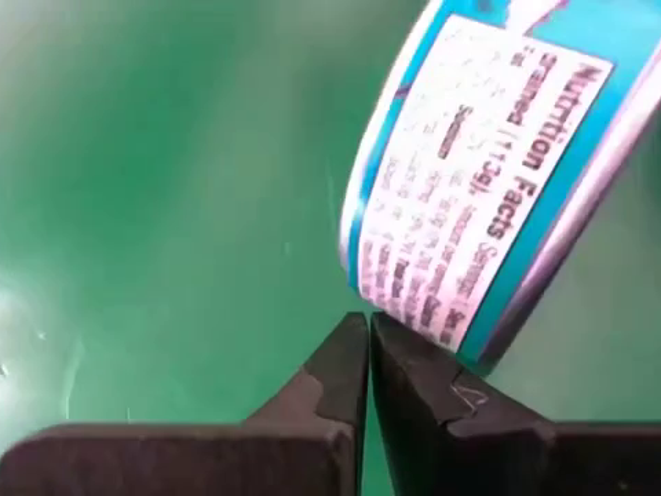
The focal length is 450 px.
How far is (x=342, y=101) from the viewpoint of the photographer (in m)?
0.157

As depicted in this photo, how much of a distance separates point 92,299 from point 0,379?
0.137 ft

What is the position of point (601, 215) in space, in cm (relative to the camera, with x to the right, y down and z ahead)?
(7.6, -0.9, 12.5)

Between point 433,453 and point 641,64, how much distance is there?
0.061 metres

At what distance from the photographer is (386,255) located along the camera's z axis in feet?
0.275

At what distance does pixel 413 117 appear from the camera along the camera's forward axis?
0.252 feet

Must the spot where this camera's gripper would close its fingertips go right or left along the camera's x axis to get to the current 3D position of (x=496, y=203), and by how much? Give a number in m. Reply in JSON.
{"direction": "right", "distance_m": 0.017}

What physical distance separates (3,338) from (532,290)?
0.173 meters

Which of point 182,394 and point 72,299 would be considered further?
point 72,299

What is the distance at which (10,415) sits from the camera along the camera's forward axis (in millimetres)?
146

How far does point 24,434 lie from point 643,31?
0.188 metres

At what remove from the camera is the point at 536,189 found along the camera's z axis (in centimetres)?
6.8

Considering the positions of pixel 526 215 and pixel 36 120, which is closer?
pixel 526 215

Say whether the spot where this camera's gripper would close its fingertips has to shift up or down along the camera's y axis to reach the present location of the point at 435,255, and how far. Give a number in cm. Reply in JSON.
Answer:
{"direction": "up", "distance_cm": 1.9}

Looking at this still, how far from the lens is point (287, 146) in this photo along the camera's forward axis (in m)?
0.156

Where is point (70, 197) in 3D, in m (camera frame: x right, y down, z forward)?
(-0.101, -0.019, 0.171)

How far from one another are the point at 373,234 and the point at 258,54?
121 mm

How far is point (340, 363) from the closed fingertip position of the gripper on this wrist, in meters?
0.035

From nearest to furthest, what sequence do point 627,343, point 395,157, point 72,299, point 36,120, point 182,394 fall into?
point 395,157
point 627,343
point 182,394
point 72,299
point 36,120

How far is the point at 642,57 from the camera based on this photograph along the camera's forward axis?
0.062 meters

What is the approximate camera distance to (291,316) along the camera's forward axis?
135mm

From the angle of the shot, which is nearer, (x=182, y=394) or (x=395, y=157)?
(x=395, y=157)

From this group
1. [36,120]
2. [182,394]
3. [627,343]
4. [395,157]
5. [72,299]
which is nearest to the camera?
[395,157]

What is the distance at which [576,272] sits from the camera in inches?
4.78

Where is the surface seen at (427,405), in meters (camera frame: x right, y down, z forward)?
(0.014, 0.022, 0.063)

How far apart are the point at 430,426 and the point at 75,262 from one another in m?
0.147

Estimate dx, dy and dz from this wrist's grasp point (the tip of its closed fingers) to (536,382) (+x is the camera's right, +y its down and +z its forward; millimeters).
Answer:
(44, 15, 5)
